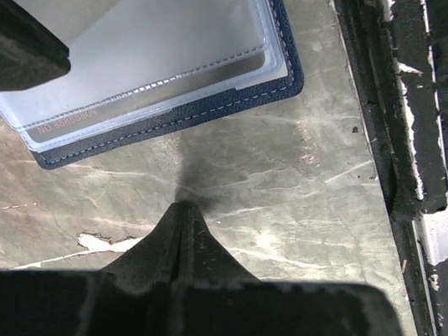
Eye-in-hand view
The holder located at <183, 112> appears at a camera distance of 4.7 in.
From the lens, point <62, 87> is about 4.6 in away.
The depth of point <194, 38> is 4.1 in.
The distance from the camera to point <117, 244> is 6.6 in.
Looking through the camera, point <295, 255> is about 6.3 in away.
